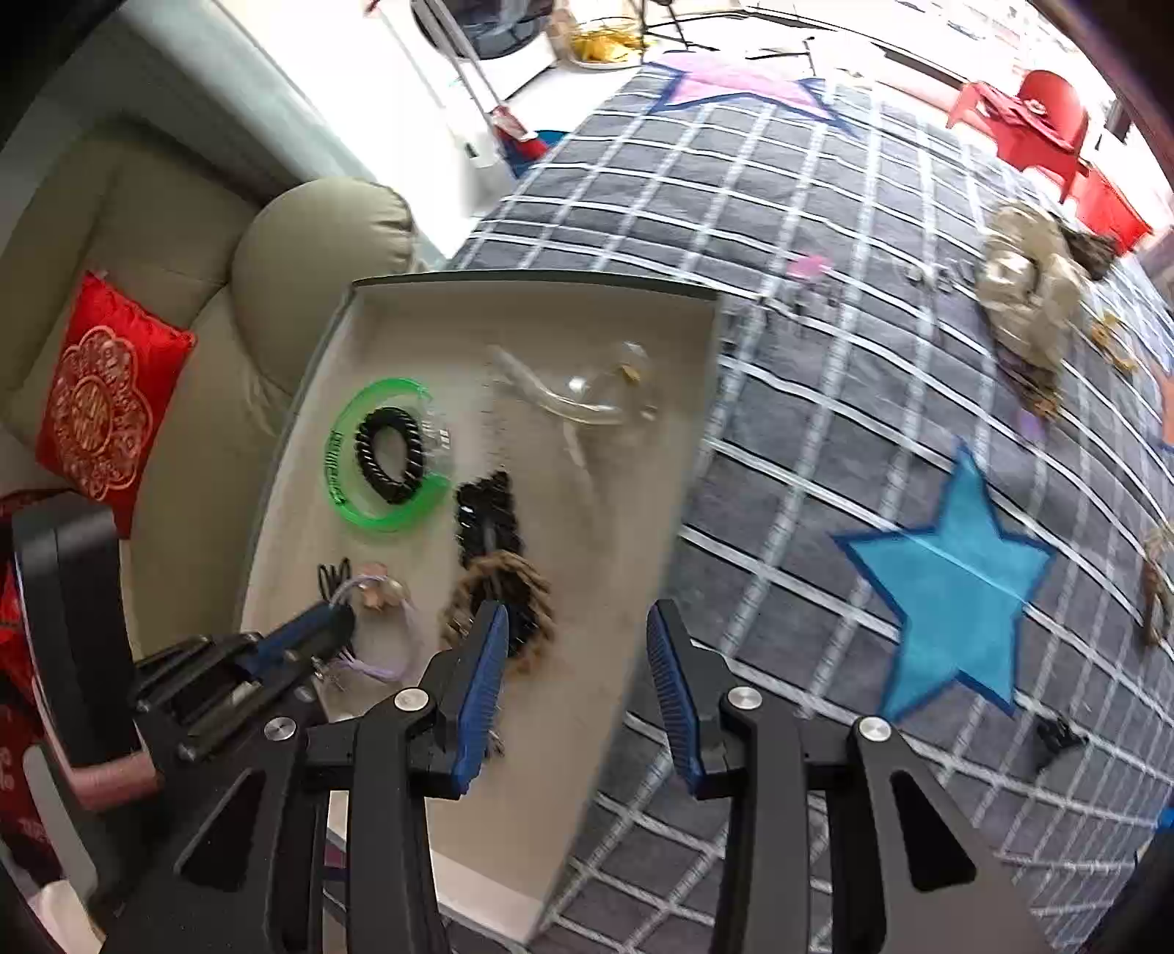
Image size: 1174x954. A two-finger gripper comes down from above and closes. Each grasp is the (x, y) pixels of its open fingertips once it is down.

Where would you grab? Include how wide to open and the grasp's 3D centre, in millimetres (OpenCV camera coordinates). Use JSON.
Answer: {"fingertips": [[646, 518], [711, 536]], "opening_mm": 26, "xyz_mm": [41, 10, 173]}

